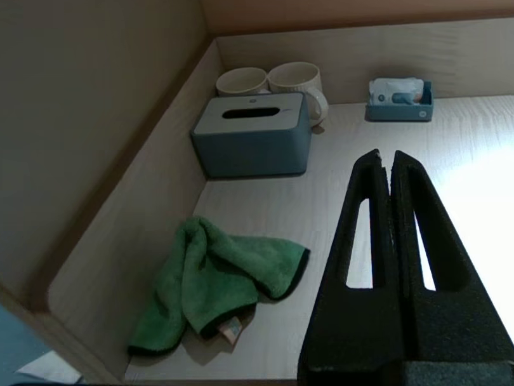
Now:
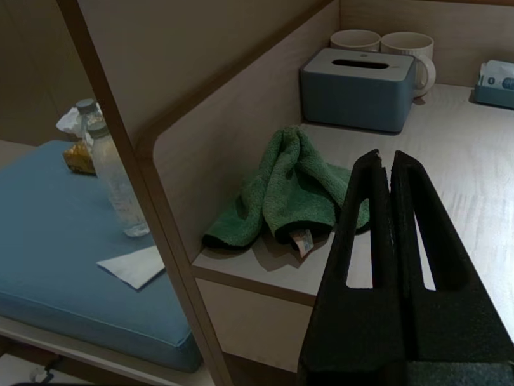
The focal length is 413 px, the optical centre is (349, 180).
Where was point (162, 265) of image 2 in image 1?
hidden
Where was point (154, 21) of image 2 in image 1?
[12, 170]
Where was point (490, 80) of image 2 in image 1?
[380, 97]
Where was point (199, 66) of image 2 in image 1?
[78, 186]
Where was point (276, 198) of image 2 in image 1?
[193, 297]
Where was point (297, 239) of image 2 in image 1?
[224, 328]
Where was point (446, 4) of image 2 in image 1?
[323, 31]
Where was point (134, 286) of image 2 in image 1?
[68, 383]
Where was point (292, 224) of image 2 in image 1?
[215, 320]
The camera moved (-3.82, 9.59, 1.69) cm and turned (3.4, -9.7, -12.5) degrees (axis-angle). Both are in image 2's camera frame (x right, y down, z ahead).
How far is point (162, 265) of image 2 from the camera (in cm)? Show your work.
Same point in image 1: hidden, so can't triangulate
Estimated depth ~ 71.8 cm
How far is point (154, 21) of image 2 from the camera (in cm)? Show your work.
Same point in image 1: (12, 170)
Lens distortion: too large to triangulate
Estimated depth ~ 34.7 cm
